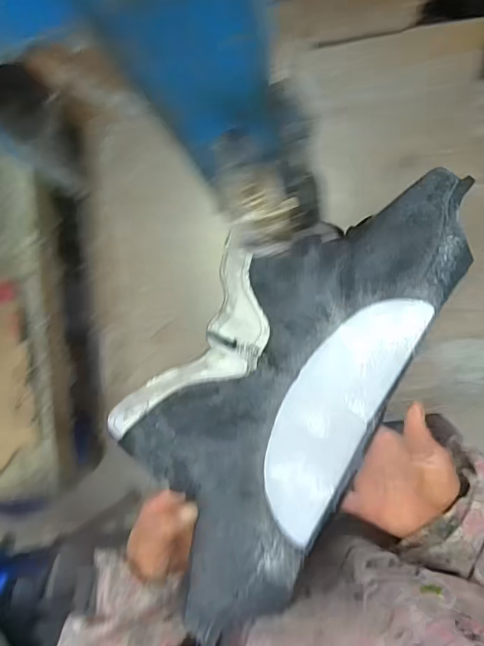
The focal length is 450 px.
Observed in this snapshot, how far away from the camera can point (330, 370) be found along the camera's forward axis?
39.5 centimetres

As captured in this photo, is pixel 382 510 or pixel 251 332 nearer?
pixel 382 510

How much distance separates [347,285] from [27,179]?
482 millimetres

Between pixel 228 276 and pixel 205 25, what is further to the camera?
pixel 228 276

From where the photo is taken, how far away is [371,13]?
481 millimetres

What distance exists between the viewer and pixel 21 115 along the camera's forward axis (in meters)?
0.568

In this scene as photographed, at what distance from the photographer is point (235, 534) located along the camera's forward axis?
0.353 meters

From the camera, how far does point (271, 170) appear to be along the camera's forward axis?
25.7cm

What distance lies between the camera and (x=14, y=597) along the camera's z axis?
0.591m

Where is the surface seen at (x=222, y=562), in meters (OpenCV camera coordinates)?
(-0.014, 0.182, 0.354)

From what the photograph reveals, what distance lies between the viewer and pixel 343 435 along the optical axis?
381 millimetres

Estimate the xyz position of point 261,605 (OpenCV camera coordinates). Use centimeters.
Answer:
(1.5, 20.4, 33.6)

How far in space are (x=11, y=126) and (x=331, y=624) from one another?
24.54 inches

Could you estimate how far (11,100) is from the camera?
545mm

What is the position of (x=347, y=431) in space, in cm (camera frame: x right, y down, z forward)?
(9.1, 9.2, 38.4)

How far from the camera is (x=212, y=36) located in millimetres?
163

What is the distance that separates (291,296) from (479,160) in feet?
1.298

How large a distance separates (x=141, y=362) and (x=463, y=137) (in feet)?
1.877

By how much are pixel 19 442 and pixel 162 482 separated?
31.8 cm

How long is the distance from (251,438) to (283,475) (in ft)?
0.132

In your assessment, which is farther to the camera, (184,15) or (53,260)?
(53,260)

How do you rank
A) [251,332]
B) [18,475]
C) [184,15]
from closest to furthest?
[184,15], [251,332], [18,475]

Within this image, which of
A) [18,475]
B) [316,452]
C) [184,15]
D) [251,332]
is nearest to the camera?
[184,15]
